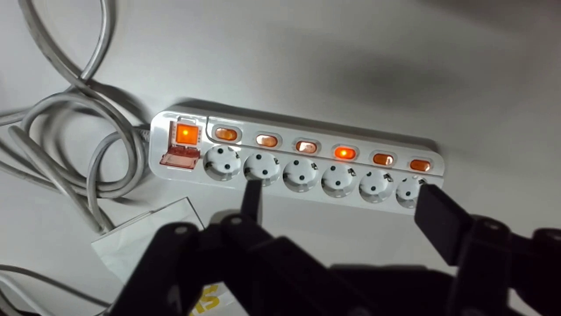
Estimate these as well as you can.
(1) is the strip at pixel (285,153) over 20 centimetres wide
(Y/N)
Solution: N
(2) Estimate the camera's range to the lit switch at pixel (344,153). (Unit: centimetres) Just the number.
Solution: 34.1
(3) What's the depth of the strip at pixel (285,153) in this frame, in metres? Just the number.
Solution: 0.336
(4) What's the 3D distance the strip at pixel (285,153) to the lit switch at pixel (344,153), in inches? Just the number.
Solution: 2.5
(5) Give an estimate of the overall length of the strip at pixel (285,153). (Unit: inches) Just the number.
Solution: 12.3
